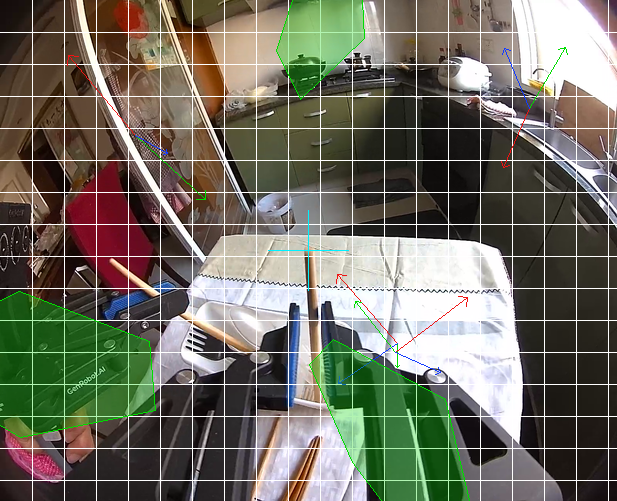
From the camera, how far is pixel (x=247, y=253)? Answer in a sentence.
It's roughly 48.0 cm from the lens.

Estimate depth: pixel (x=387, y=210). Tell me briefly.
150.4 cm or so.

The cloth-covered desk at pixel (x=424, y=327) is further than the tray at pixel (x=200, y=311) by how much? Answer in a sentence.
The cloth-covered desk at pixel (x=424, y=327) is farther by 8.7 cm.

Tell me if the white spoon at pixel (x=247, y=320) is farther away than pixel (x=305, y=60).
no

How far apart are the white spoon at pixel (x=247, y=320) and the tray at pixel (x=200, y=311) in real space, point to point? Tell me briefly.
roughly 5.0 cm

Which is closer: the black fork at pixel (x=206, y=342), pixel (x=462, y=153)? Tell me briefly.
The black fork at pixel (x=206, y=342), I think.

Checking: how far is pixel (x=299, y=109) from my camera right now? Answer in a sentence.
The depth is 133.5 cm.

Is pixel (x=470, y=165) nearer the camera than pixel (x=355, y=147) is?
yes

